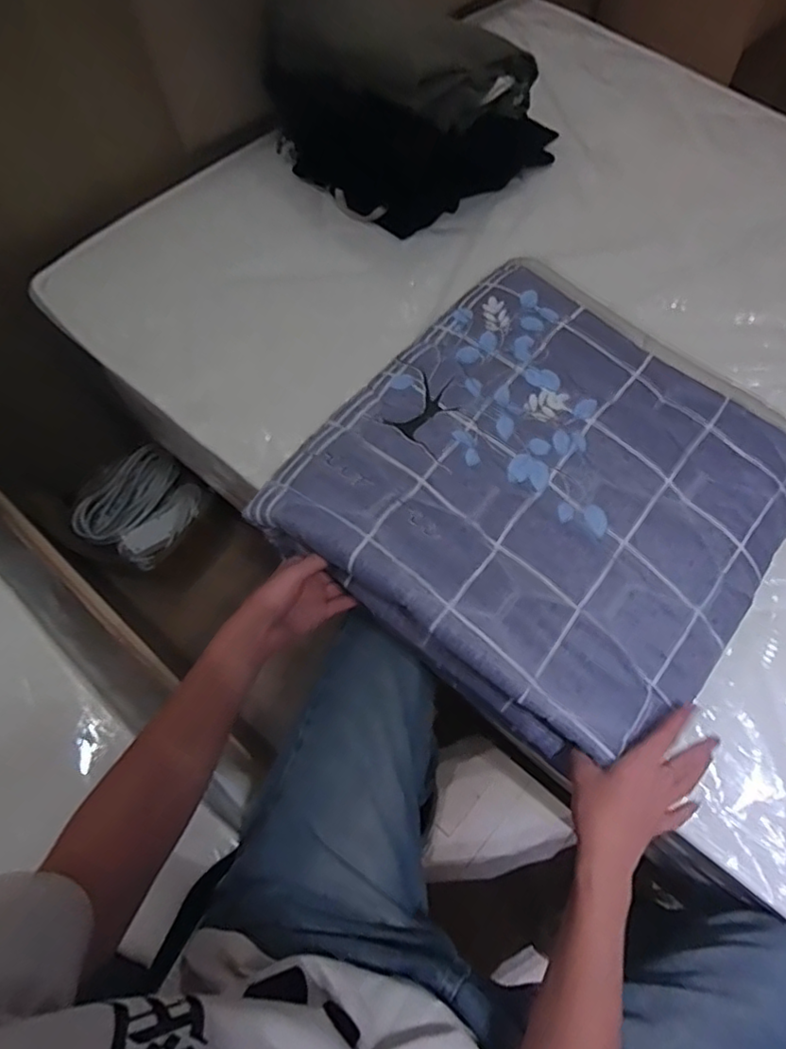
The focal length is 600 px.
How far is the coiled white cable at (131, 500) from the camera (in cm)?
117.4
